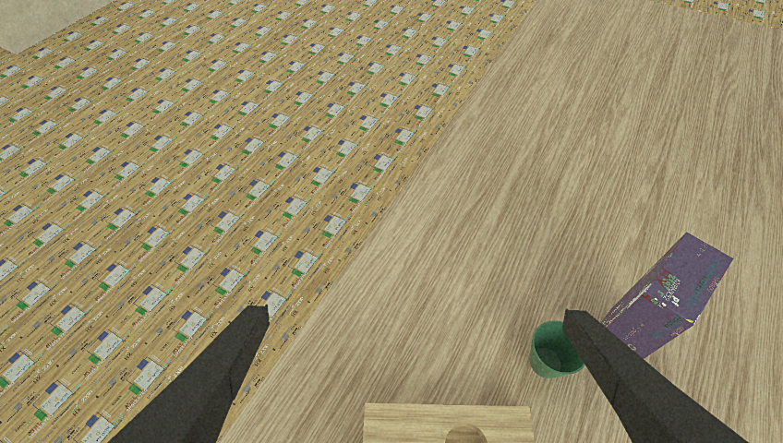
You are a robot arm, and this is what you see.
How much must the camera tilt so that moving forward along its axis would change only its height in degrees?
36
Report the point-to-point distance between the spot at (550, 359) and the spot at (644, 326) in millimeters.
138
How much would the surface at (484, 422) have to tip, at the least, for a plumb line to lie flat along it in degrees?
90
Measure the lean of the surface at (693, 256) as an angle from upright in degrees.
90
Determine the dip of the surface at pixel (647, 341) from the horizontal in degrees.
90
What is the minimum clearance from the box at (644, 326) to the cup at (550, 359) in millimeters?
7
